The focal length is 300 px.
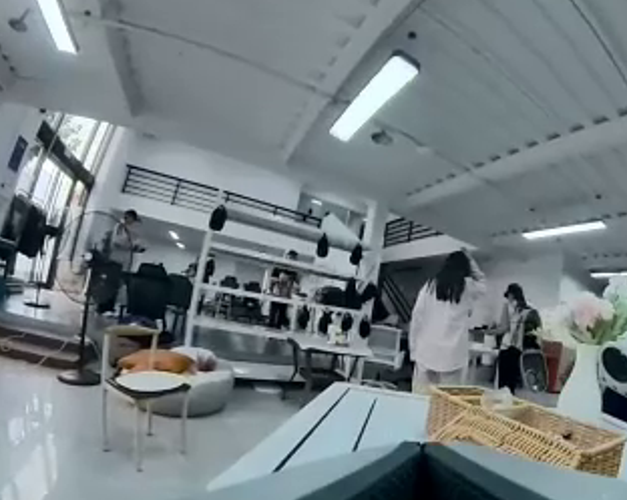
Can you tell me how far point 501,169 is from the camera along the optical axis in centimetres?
285.2

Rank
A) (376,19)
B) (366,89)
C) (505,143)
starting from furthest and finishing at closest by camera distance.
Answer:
1. (505,143)
2. (366,89)
3. (376,19)

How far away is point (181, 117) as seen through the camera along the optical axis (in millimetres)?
3792

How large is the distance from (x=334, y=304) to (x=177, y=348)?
5.718 ft

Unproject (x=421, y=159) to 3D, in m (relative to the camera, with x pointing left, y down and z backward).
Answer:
(-1.224, -1.117, -3.441)

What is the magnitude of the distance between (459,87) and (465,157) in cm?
108.5

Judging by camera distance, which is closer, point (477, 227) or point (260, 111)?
point (260, 111)

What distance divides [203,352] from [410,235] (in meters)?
4.011

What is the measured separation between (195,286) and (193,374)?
0.919m

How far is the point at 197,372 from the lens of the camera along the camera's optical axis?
2.622 metres

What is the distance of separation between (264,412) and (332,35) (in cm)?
312.6

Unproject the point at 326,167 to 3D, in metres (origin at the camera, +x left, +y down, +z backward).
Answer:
(-0.152, -1.135, -4.253)

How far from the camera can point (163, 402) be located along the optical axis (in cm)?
223.5

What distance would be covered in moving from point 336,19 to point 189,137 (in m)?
2.467

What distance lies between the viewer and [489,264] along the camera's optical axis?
4.755 metres

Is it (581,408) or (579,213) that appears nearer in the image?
(581,408)

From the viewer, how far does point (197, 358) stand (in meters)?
2.734

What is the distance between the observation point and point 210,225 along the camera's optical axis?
3210 mm

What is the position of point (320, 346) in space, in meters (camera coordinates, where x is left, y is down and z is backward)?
(-0.036, 0.845, -2.635)

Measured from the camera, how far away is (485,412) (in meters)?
0.306

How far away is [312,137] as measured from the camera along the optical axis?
3.637 metres

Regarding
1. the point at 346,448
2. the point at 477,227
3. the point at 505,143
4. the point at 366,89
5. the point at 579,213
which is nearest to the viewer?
the point at 346,448

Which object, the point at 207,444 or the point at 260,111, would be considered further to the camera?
the point at 260,111
